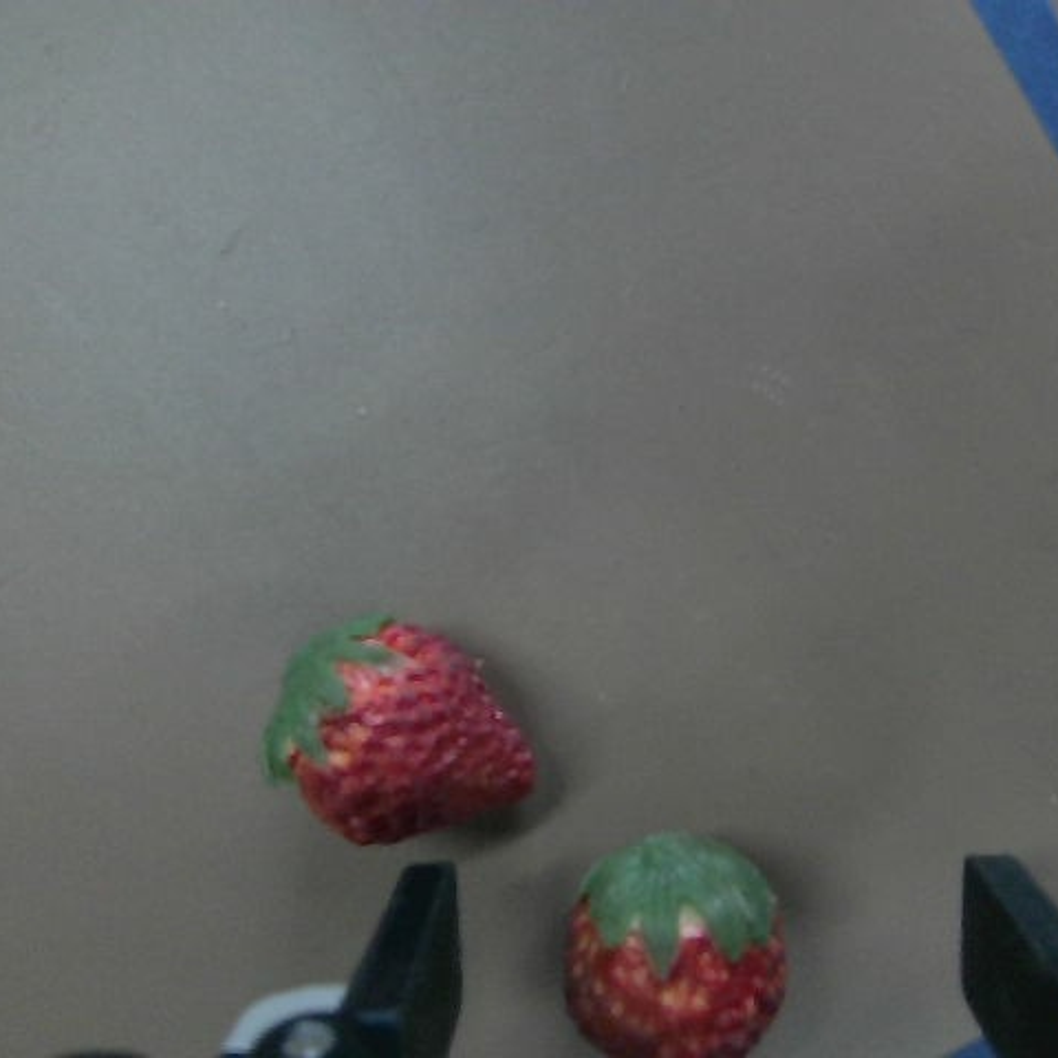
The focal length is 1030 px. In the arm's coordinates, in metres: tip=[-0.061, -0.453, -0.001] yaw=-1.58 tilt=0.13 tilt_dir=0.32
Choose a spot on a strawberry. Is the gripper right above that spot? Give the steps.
Strawberry: pixel (389, 728)
Spot straight below the gripper: (707, 900)
Error right in the picture ≈ -0.042 m
Error up in the picture ≈ 0.032 m
Picture right, in the arm's axes = (cos(yaw), sin(yaw)) = (cos(-1.58), sin(-1.58)) = (-0.009, -1.000)
Picture up, in the arm's axes = (-sin(yaw), cos(yaw)) = (1.000, -0.009)
Move = error right * picture right + error up * picture up = -0.042 * (-0.009, -1.000) + 0.032 * (1.000, -0.009) = (0.032, 0.042) m
New position = tip + move = (-0.061, -0.453) + (0.032, 0.042) = (-0.029, -0.411) m
Distance to move = sqrt(0.032^2 + 0.042^2) = 0.053 m
Lined up (within 0.02 m)? 0.053 >= 0.02, so no
